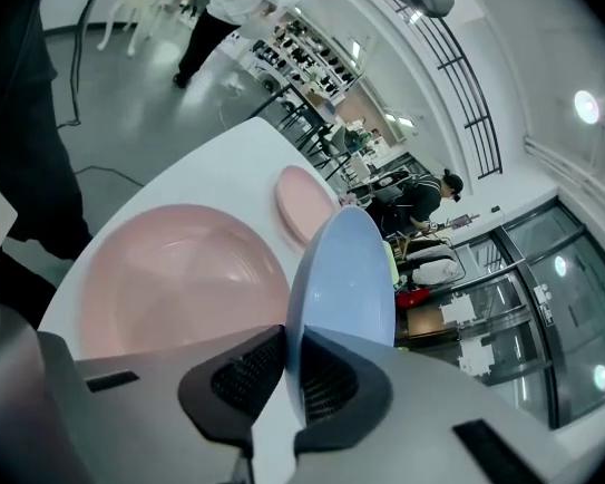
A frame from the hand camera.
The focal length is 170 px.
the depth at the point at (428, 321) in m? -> ~2.63m
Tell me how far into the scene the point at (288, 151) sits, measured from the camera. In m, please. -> ~0.51m
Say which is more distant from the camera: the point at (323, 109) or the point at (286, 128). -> The point at (286, 128)
